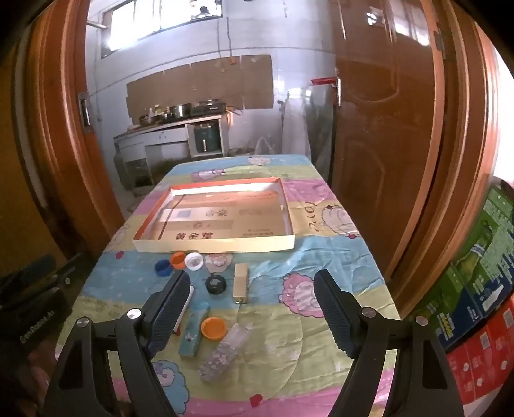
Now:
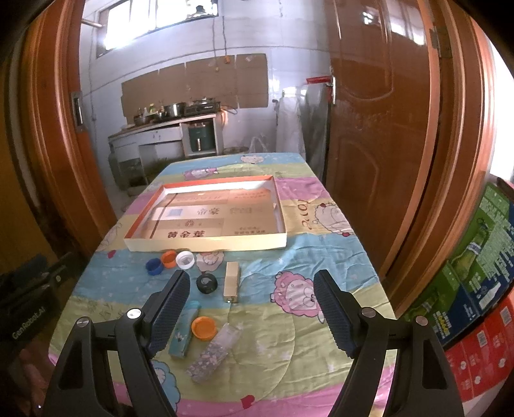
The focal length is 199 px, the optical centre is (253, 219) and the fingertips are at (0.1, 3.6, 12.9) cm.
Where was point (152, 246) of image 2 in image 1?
[160, 247]
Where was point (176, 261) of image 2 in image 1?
[185, 263]
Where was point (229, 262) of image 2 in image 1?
[238, 263]
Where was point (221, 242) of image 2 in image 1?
[230, 244]
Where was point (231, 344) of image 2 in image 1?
[241, 343]
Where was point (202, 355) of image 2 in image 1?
[212, 355]
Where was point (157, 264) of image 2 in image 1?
[166, 265]
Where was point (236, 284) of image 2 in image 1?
[245, 285]
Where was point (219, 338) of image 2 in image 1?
[229, 338]
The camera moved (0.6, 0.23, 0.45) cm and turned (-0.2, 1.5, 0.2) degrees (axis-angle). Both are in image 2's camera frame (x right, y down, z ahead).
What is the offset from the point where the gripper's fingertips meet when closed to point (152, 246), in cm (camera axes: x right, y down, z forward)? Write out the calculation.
In image 1: (160, 247)
Lens distortion: too large to triangulate
Depth ≈ 32.1 cm
Right of the camera ≈ -18.2 cm
Down from the camera ≈ 4.9 cm
Offset = (right, down, depth) − fingertips = (-18.2, 4.9, 32.1) − (0.1, 3.6, 12.9) = (-18.3, 1.3, 19.2) cm
Would the fingertips close on that exact spot? no
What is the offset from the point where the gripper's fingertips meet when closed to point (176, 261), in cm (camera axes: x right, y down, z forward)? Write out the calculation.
In image 1: (185, 263)
Lens distortion: small
With the camera's turn undone = (185, 263) rotated by (0.2, -1.5, -0.2) degrees = (179, 263)
Parallax in x = 179 − 176 = 3 px, too small to triangulate
Depth ≈ 29.6 cm
Right of the camera ≈ -12.2 cm
Down from the camera ≈ 6.8 cm
Offset = (right, down, depth) − fingertips = (-12.2, 6.8, 29.6) − (0.1, 3.6, 12.9) = (-12.3, 3.2, 16.7) cm
Would the fingertips close on that exact spot? no
